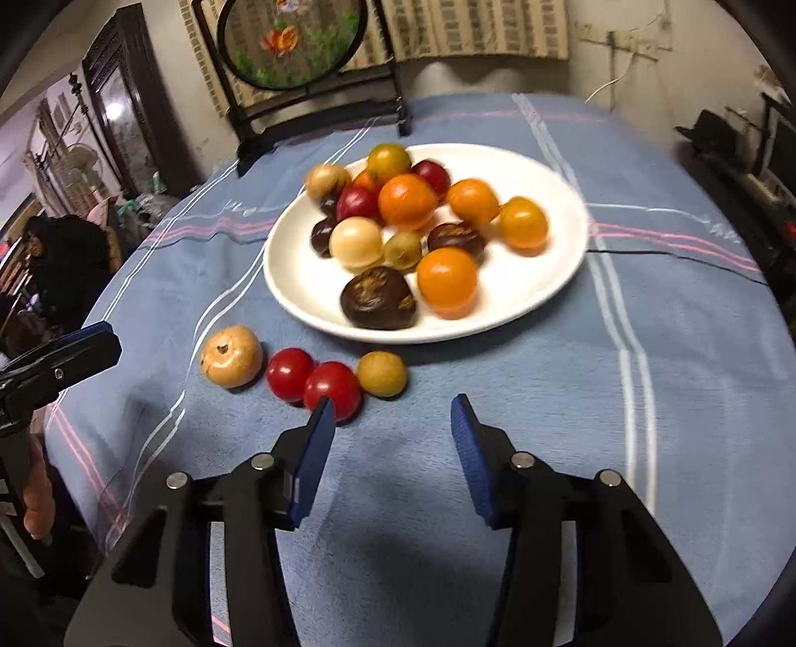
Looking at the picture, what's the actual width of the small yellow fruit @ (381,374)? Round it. About 3 cm.
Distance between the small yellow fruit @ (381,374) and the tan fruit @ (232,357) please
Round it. About 10 cm.
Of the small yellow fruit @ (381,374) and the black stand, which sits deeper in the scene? The black stand.
